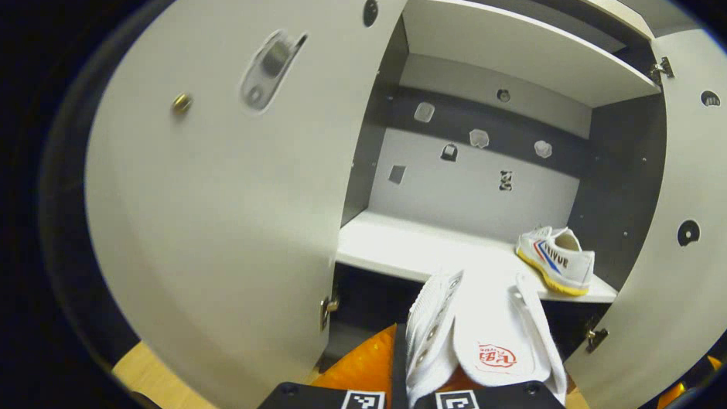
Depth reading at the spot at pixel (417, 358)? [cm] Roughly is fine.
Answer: 9 cm
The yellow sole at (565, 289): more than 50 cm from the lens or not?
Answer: no
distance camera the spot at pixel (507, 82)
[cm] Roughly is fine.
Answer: 41 cm
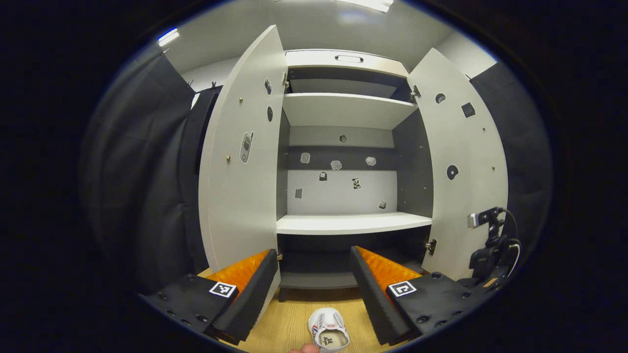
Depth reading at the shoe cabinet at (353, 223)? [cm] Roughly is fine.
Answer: 44 cm
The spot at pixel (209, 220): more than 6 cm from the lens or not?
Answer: yes
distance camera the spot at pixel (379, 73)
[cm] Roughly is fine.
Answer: 43 cm
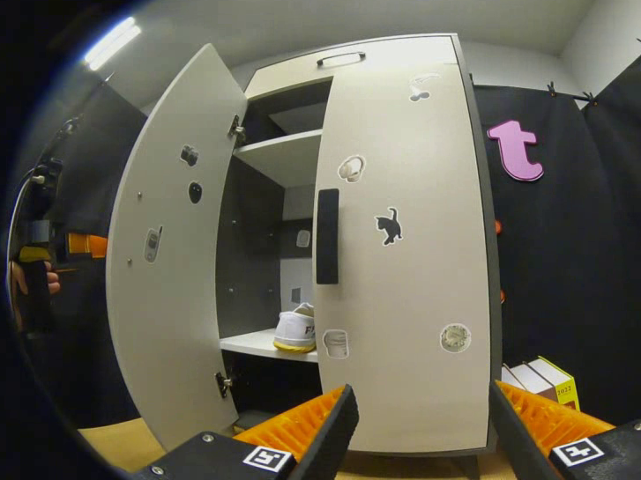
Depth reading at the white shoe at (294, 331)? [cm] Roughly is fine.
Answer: 47 cm
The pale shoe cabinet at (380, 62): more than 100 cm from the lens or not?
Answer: no
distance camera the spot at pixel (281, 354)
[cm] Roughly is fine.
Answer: 47 cm
